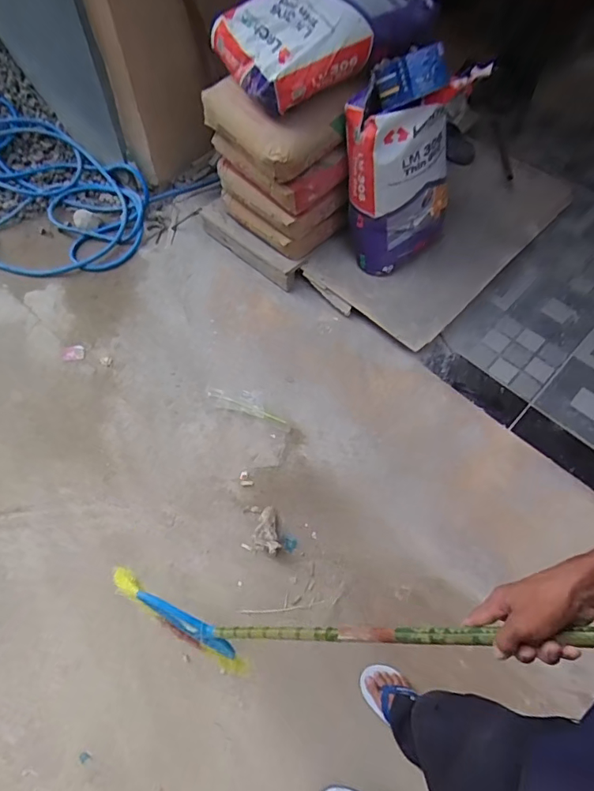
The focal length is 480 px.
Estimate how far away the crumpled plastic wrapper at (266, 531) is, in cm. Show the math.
Endpoints: (266, 507), (271, 555)
Physical size ~ 13.7 cm
Apparent size = sqrt((271 - 266)**2 + (555 - 507)**2) = 48 px
Distance from the camera = focal length * physical size / apparent size = 480 * 13.7 / 48 = 137.0 cm
